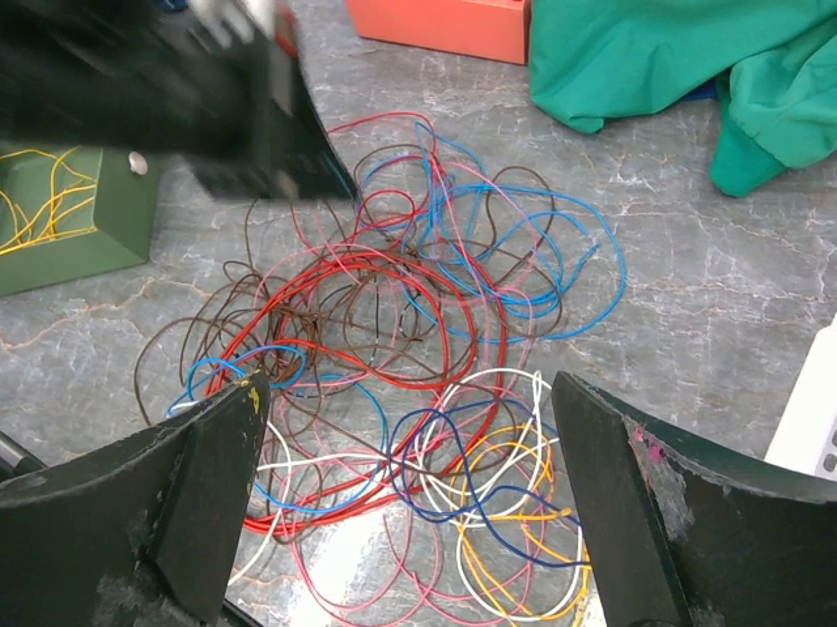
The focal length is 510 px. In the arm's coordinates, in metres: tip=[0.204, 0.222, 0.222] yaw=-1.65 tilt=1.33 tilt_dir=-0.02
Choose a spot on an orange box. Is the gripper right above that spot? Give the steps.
Orange box: pixel (489, 29)
Spot straight below the gripper: (485, 484)
Gap right in the picture ≈ 0.034 m
Gap up in the picture ≈ 0.381 m
Picture right, in the arm's axes = (cos(yaw), sin(yaw)) = (cos(-1.65), sin(-1.65)) = (-0.079, -0.997)
Picture up, in the arm's axes = (-sin(yaw), cos(yaw)) = (0.997, -0.079)
Move = gap right × picture right + gap up × picture up = 0.034 × (-0.079, -0.997) + 0.381 × (0.997, -0.079) = (0.377, -0.064) m
New position = tip + move = (0.204, 0.222) + (0.377, -0.064) = (0.581, 0.158) m
Length of the move = √(0.377² + (-0.064)²) = 0.382 m
Lined up (within 0.02 m)? 0.382 ≥ 0.02, so no
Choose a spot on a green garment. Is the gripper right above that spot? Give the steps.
Green garment: pixel (606, 59)
Spot straight below the gripper: (485, 484)
Gap right in the picture ≈ 0.119 m
Gap up in the picture ≈ 0.304 m
Picture right, in the arm's axes = (cos(yaw), sin(yaw)) = (cos(-1.65), sin(-1.65)) = (-0.079, -0.997)
Picture up, in the arm's axes = (-sin(yaw), cos(yaw)) = (0.997, -0.079)
Move = gap right × picture right + gap up × picture up = 0.119 × (-0.079, -0.997) + 0.304 × (0.997, -0.079) = (0.294, -0.143) m
New position = tip + move = (0.204, 0.222) + (0.294, -0.143) = (0.498, 0.079) m
Length of the move = √(0.294² + (-0.143)²) = 0.327 m
Lined up (within 0.02 m)? 0.327 ≥ 0.02, so no
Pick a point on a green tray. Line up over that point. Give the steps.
Green tray: pixel (120, 212)
Spot straight below the gripper: (485, 484)
Gap right in the picture ≈ -0.300 m
Gap up in the picture ≈ 0.234 m
Picture right, in the arm's axes = (cos(yaw), sin(yaw)) = (cos(-1.65), sin(-1.65)) = (-0.079, -0.997)
Picture up, in the arm's axes = (-sin(yaw), cos(yaw)) = (0.997, -0.079)
Move = gap right × picture right + gap up × picture up = -0.300 × (-0.079, -0.997) + 0.234 × (0.997, -0.079) = (0.257, 0.281) m
New position = tip + move = (0.204, 0.222) + (0.257, 0.281) = (0.461, 0.503) m
Length of the move = √(0.257² + 0.281²) = 0.381 m
Lined up before the move (within 0.02 m)? 0.381 ≥ 0.02, so no
